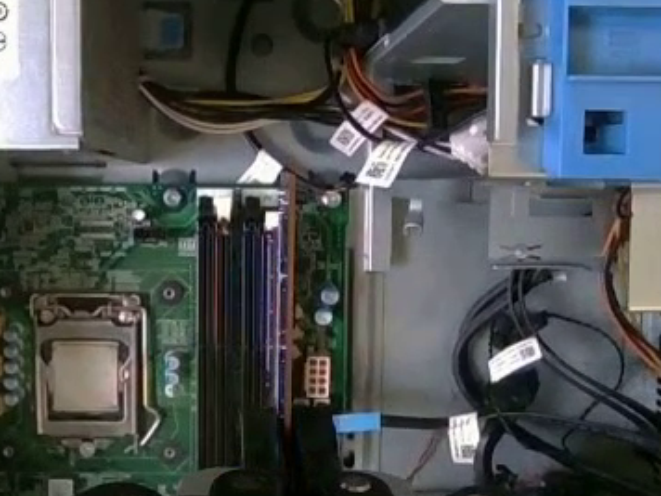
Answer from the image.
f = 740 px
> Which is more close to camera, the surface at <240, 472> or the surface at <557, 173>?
the surface at <240, 472>
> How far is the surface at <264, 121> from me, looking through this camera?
33.4 cm
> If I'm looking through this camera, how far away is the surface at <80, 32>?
18.1 cm
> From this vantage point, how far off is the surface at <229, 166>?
33.7 cm
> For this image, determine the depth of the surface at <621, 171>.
19.1 cm
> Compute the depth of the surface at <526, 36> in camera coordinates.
19.3 cm
